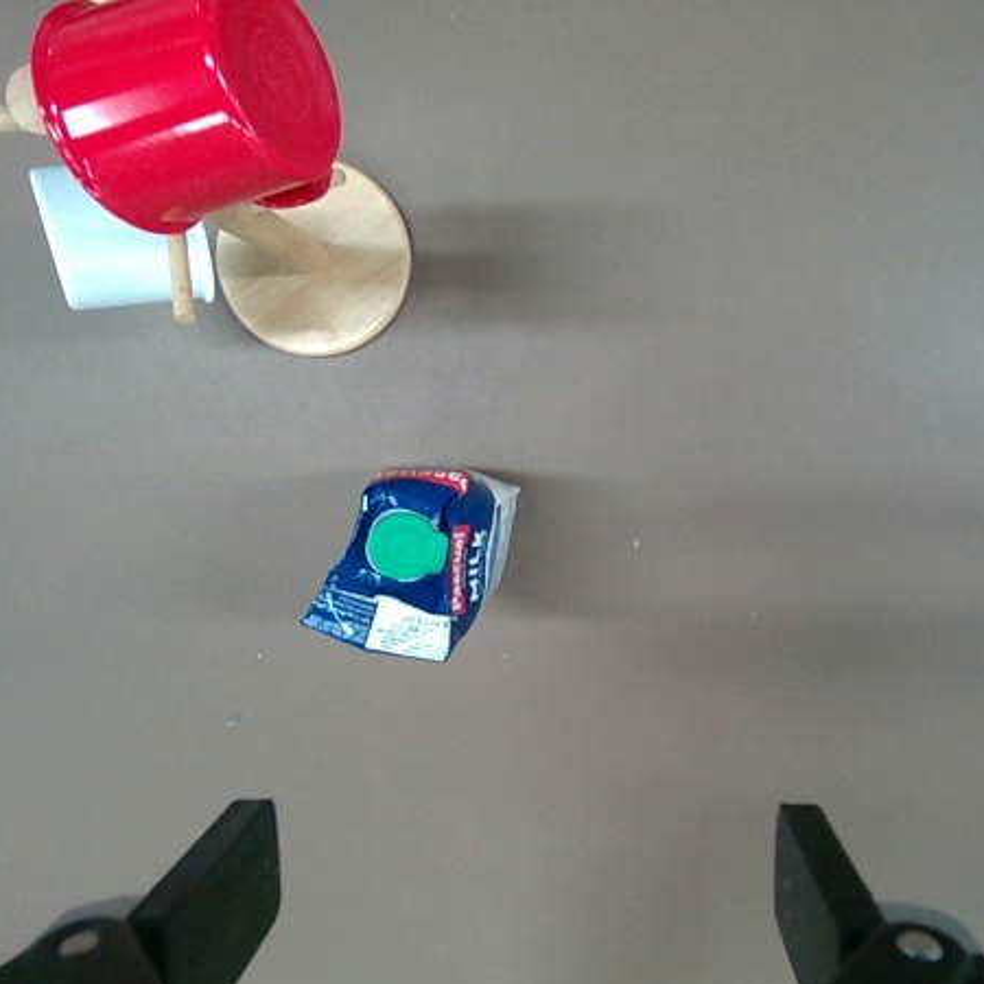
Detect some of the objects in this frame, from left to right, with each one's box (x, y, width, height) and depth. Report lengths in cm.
- red mug: [31, 0, 310, 234]; 25.8 cm
- light blue mug: [31, 166, 183, 145]; 39.8 cm
- blue snack package: [302, 468, 216, 195]; 38.7 cm

